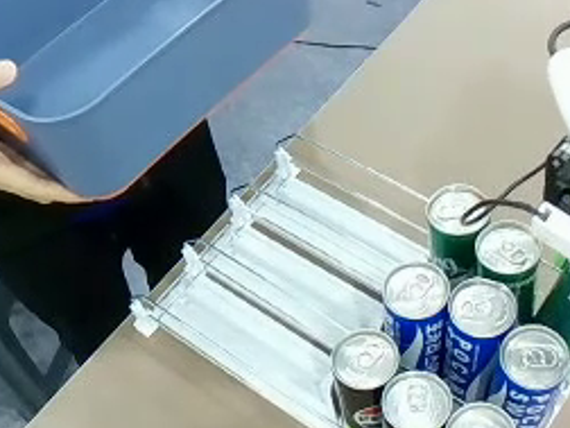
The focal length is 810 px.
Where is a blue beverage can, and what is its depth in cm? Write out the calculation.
Position in the image: (482, 304)
Opposite edges: (445, 336), (502, 342)
Size in pixels = √((502 - 445)² + (342 - 336)²) = 57 px
True size ≈ 4.3 cm
Distance = focal length · true size / size in pixels = 810 · 4.3 / 57 = 61.1 cm
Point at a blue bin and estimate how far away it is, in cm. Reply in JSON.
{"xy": [141, 14], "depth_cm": 68.2}
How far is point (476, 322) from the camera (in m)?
0.573
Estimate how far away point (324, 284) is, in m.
0.777
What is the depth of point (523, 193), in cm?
78.0
